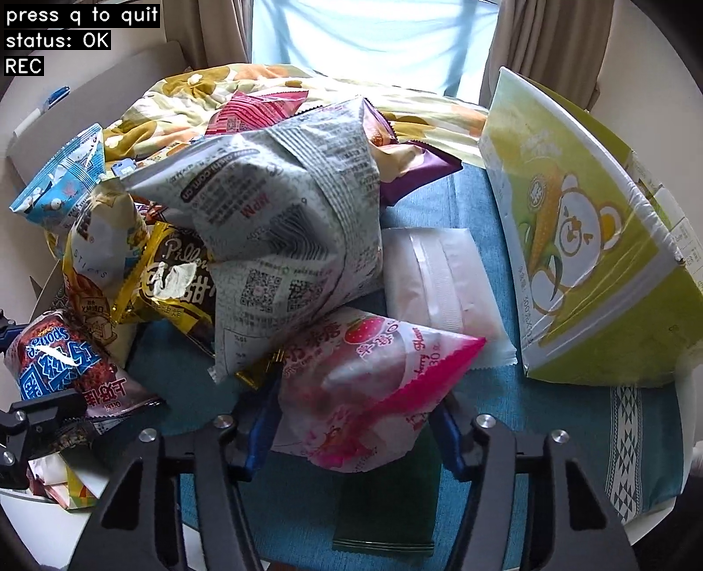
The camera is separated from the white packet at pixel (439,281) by 5.3 in.
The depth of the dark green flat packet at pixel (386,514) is 4.0 in.
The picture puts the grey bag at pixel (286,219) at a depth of 2.9 in.
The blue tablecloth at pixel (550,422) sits 4.9 in from the camera.
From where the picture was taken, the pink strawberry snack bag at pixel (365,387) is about 3.3 in away.
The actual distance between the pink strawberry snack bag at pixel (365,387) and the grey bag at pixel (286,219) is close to 2.2 in.
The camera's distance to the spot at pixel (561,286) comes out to 4.2 in.
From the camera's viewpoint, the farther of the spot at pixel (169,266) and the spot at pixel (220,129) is the spot at pixel (220,129).
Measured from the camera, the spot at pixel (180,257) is 4.3 in away.
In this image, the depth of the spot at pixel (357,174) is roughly 3.4 in.
